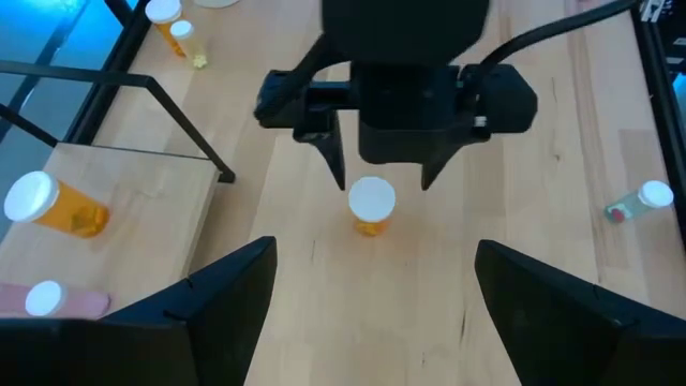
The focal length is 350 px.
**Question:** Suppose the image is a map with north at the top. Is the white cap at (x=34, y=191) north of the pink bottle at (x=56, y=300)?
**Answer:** Yes.

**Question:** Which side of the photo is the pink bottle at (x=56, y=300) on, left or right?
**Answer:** Left.

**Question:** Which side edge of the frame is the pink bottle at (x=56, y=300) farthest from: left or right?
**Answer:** Right.

